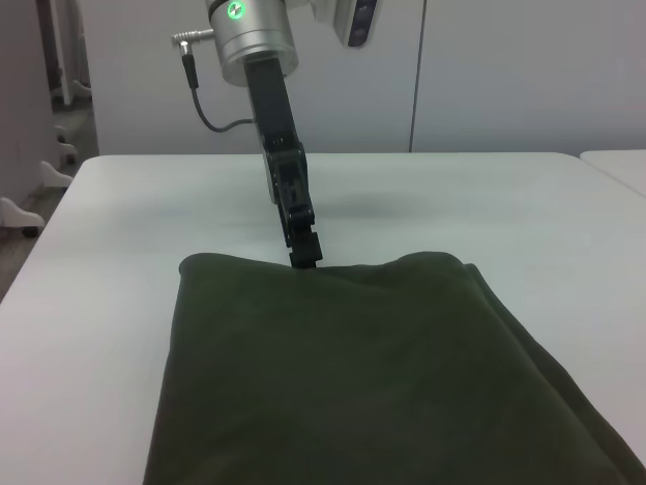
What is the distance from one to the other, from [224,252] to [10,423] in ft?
0.725

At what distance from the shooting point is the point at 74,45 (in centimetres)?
351.2

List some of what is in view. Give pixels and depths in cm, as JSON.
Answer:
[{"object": "shirt", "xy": [347, 386], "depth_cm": 35.1}]

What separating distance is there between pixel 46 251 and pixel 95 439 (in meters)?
0.233

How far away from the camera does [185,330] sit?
0.386 m

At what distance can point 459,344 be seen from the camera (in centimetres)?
38.7

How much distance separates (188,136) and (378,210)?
12.22 inches

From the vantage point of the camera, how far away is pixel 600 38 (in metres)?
0.803

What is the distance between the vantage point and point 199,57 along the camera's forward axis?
0.762 m

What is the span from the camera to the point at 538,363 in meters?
0.375

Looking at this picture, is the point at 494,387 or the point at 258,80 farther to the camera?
the point at 258,80

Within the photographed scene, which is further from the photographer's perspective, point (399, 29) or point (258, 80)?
point (399, 29)

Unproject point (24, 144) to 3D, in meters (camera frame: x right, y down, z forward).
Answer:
(-1.098, -0.360, 2.346)

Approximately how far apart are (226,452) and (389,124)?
23.58 inches

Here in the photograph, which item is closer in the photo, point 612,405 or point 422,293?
point 612,405

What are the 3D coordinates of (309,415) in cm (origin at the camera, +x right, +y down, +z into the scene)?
(-0.7, 9.0, 32.9)

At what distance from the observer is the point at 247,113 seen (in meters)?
0.798

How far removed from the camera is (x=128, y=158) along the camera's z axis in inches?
28.79
